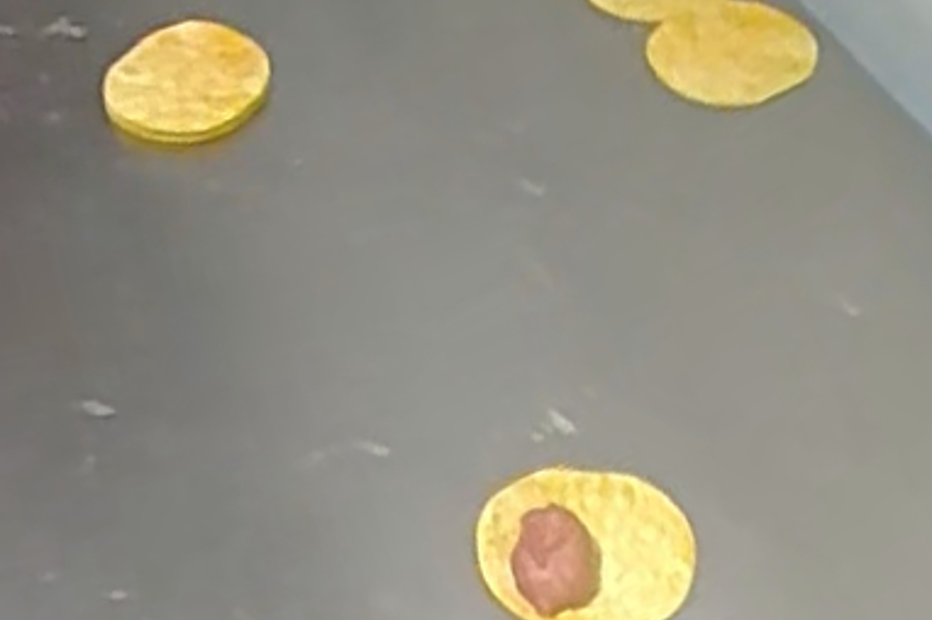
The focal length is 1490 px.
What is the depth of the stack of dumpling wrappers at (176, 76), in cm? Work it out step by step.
Edge pixels: (101, 83), (271, 83)
Actual size ≈ 9.0 cm
Size in pixels = 271 − 101 = 170 px
Depth = focal length × actual size / size in pixels = 1490 × 9.0 / 170 = 78.9 cm
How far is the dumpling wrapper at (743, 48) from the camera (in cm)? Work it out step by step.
Edge pixels: (653, 75), (814, 36)
Actual size ≈ 8.8 cm
Size in pixels = √((814 − 653)² + (75 − 36)²) = 166 px
Depth = focal length × actual size / size in pixels = 1490 × 8.8 / 166 = 79.0 cm
